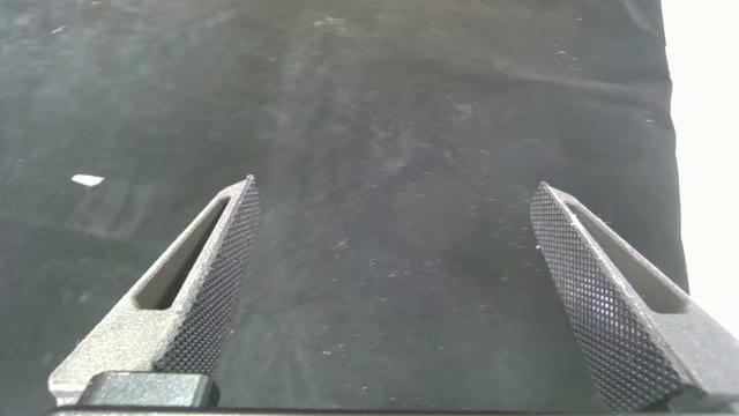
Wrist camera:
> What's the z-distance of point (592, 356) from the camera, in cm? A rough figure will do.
Roughly 10 centimeters.
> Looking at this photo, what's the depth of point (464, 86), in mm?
It's 340 millimeters away.
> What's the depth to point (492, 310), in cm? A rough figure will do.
Estimated at 29 centimeters.
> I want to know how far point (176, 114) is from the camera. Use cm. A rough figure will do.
It's roughly 32 centimeters from the lens.
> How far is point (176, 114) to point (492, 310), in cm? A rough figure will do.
My estimate is 30 centimeters.
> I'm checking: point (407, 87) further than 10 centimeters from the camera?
Yes
